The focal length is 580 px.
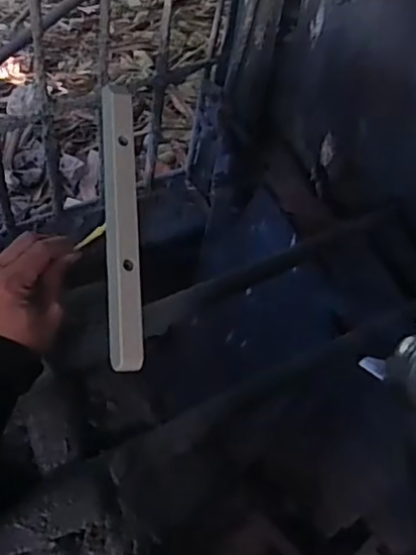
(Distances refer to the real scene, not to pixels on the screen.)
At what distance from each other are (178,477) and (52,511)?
0.14m

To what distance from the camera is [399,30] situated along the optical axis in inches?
28.38

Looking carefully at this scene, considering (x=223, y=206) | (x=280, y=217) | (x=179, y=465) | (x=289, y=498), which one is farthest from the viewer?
(x=289, y=498)

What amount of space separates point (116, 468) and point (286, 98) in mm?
660

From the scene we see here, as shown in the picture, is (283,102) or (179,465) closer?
(179,465)

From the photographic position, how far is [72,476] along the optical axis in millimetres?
618

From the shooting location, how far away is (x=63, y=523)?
1.949 ft

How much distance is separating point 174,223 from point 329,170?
0.44m

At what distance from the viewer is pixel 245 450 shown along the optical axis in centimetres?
140.5

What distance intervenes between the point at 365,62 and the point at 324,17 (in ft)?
0.28

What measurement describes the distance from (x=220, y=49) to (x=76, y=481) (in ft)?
2.54

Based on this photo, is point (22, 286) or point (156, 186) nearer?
point (22, 286)

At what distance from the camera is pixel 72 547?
0.59 metres

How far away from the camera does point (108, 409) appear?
719 millimetres

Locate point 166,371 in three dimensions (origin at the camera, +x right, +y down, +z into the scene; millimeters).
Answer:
(-104, 223, 1413)

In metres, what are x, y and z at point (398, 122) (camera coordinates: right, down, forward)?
(0.243, -0.203, 0.786)

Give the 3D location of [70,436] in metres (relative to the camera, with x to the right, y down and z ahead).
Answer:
(-0.159, 0.180, 0.664)

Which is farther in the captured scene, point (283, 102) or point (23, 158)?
point (23, 158)

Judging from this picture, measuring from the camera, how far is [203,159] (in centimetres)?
133.6

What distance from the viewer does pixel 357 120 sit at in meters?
0.87

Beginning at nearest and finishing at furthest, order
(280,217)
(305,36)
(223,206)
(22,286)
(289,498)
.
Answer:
(22,286), (305,36), (280,217), (223,206), (289,498)

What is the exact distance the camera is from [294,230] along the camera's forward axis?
1086mm

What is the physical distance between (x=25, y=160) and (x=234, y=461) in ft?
4.71
